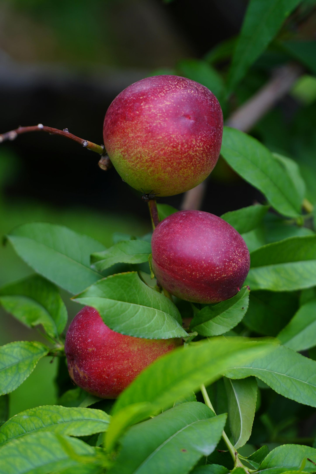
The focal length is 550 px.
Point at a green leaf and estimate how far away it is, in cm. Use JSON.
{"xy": [178, 379], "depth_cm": 21.7}
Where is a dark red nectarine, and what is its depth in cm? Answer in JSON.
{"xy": [164, 134], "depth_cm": 28.0}
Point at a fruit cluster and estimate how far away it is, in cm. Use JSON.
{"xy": [183, 241], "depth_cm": 28.0}
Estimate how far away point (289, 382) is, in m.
0.290
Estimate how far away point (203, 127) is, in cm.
28.7
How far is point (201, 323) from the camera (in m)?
0.301
